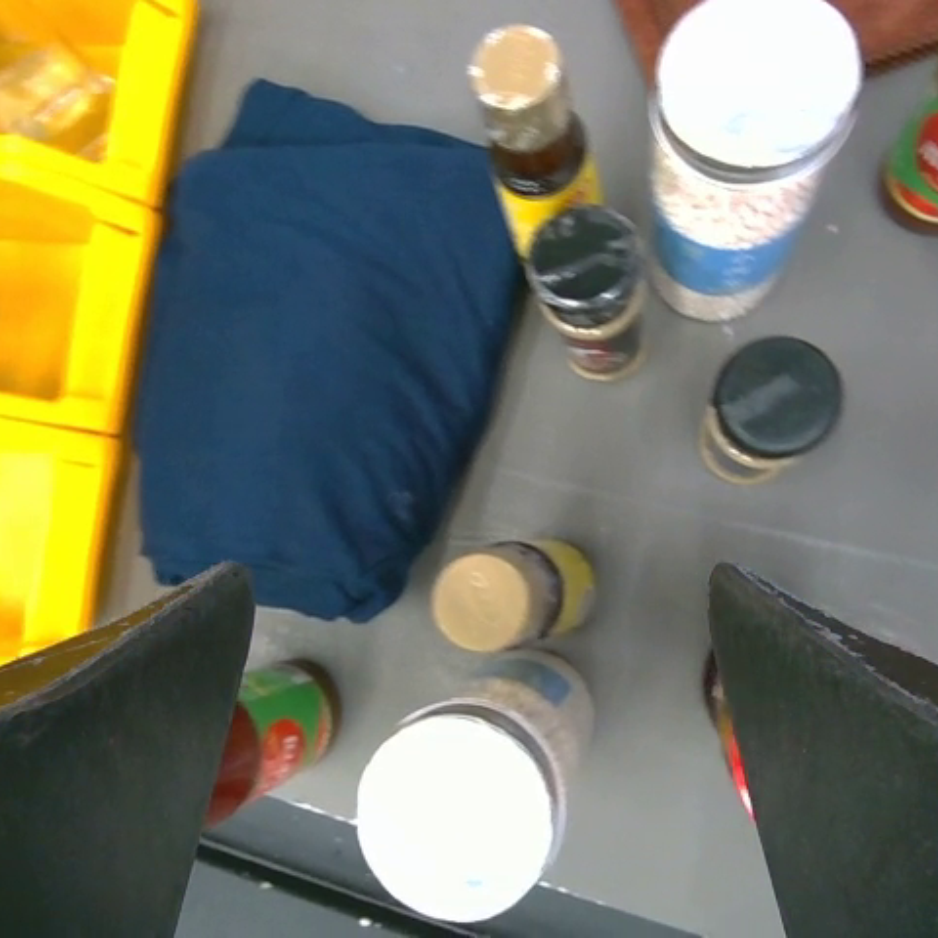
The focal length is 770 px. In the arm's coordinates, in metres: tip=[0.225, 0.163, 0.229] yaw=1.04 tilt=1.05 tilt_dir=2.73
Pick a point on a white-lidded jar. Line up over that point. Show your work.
White-lidded jar: at (462, 819)
Spot straight below the gripper: (531, 587)
Error right in the image ≈ -0.020 m
Error up in the image ≈ -0.064 m
Image right, in the arm's axes = (cos(yaw), sin(yaw)) = (cos(1.04), sin(1.04)) = (0.506, 0.862)
Image up, in the arm's axes = (-sin(yaw), cos(yaw)) = (-0.862, 0.506)
Move = error right * image right + error up * image up = -0.020 * (0.506, 0.862) + (-0.064) * (-0.862, 0.506) = (0.045, -0.050) m
New position = tip + move = (0.225, 0.163) + (0.045, -0.050) = (0.270, 0.113) m
Length of the move = sqrt(0.045^2 + (-0.050)^2) = 0.067 m
Lined up before the move (within 0.02 m)? 0.067 >= 0.02, so no
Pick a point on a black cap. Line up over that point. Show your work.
Black cap: at (778, 389)
Spot straight below the gripper: (531, 587)
Error right in the image ≈ 0.075 m
Error up in the image ≈ 0.065 m
Image right, in the arm's axes = (cos(yaw), sin(yaw)) = (cos(1.04), sin(1.04)) = (0.506, 0.862)
Image up, in the arm's axes = (-sin(yaw), cos(yaw)) = (-0.862, 0.506)
Move = error right * image right + error up * image up = 0.075 * (0.506, 0.862) + 0.065 * (-0.862, 0.506) = (-0.018, 0.098) m
New position = tip + move = (0.225, 0.163) + (-0.018, 0.098) = (0.207, 0.261) m
Length of the move = sqrt((-0.018)^2 + 0.098^2) = 0.100 m
Lined up before the move (within 0.02 m)? 0.100 >= 0.02, so no
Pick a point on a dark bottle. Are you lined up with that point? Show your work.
Dark bottle: at (540, 147)
Spot straight below the gripper: (531, 587)
Error right in the image ≈ 0.001 m
Error up in the image ≈ 0.144 m
Image right, in the arm's axes = (cos(yaw), sin(yaw)) = (cos(1.04), sin(1.04)) = (0.506, 0.862)
Image up, in the arm's axes = (-sin(yaw), cos(yaw)) = (-0.862, 0.506)
Move = error right * image right + error up * image up = 0.001 * (0.506, 0.862) + 0.144 * (-0.862, 0.506) = (-0.124, 0.074) m
New position = tip + move = (0.225, 0.163) + (-0.124, 0.074) = (0.101, 0.237) m
Length of the move = sqrt((-0.124)^2 + 0.074^2) = 0.144 m
Lined up (within 0.02 m)? 0.144 >= 0.02, so no
